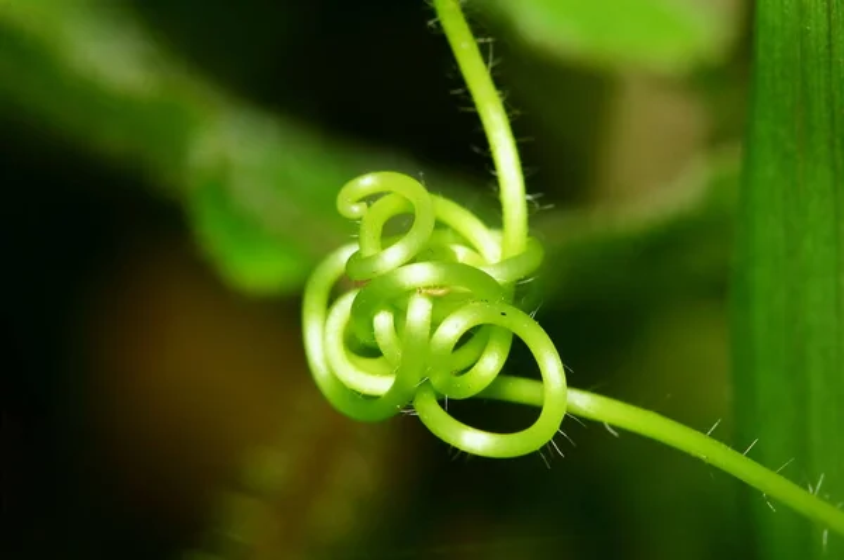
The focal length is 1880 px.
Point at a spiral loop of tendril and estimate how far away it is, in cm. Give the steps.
Location: (425, 318)
Edge pixels: (338, 197), (532, 450)
Size in the image = √((532 - 338)² + (450 - 197)²) = 319 px
Physical size ≈ 1.5 cm
Depth = focal length × physical size / size in the image = 1880 × 1.5 / 319 = 8.8 cm
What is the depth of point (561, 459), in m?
0.13
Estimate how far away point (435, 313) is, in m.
0.09
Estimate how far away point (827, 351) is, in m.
0.10
